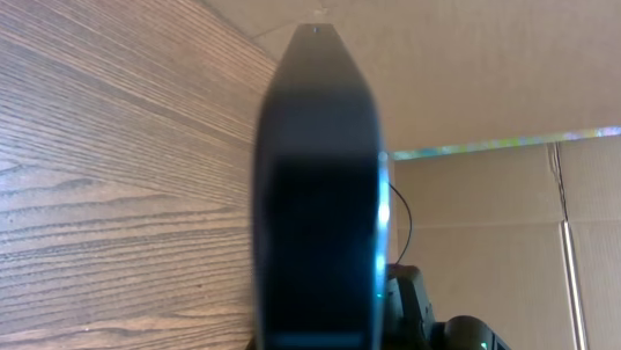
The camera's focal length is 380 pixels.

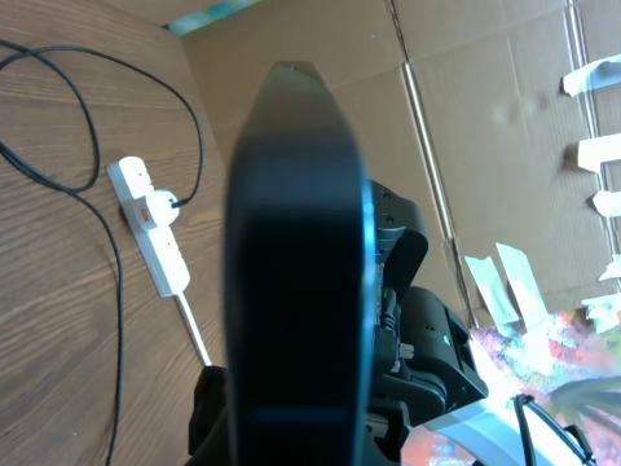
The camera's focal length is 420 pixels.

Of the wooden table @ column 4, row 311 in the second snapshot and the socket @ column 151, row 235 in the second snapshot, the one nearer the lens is the wooden table.
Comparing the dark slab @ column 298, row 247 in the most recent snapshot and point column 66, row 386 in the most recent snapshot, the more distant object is point column 66, row 386 in the most recent snapshot.
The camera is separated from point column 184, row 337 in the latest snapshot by 63 cm.
